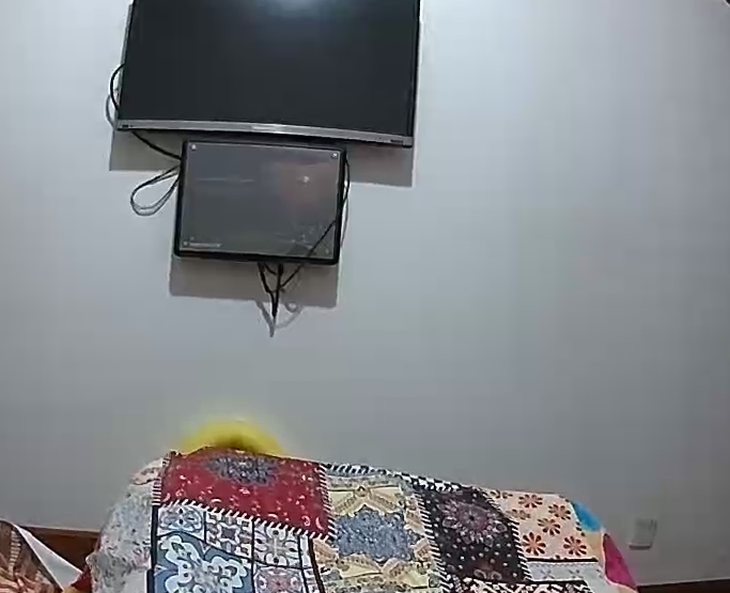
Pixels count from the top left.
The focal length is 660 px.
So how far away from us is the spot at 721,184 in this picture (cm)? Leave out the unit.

186.0

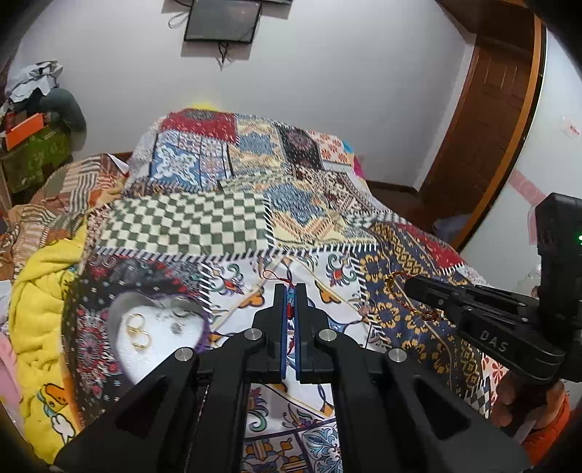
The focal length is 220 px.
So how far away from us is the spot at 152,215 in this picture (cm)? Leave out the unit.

27.0

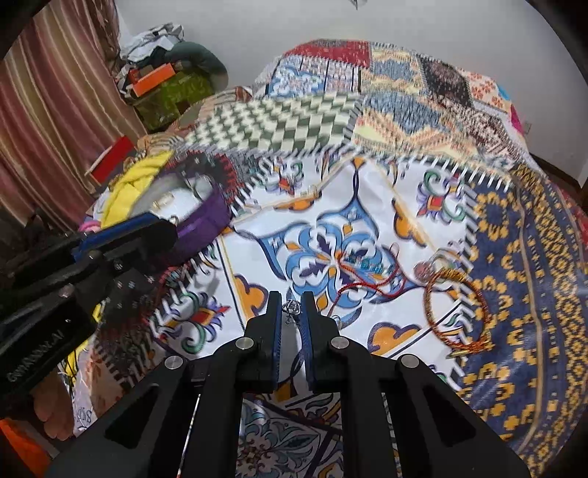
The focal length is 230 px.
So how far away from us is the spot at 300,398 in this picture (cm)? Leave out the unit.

10.6

